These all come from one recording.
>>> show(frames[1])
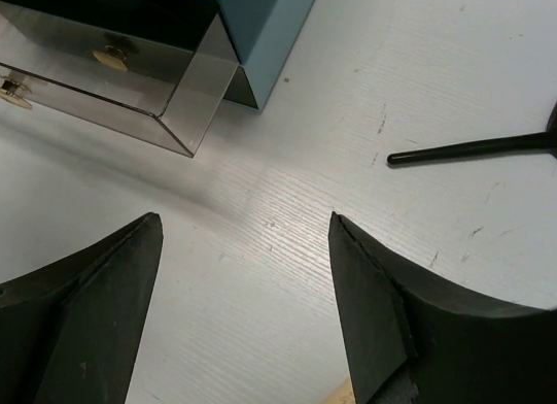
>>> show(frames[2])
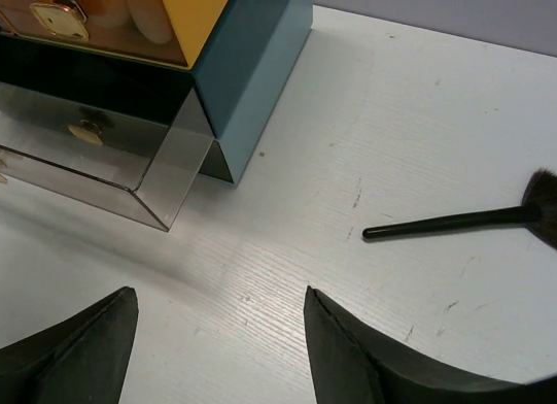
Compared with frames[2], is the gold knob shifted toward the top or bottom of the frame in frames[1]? top
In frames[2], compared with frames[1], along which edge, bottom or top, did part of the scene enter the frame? top
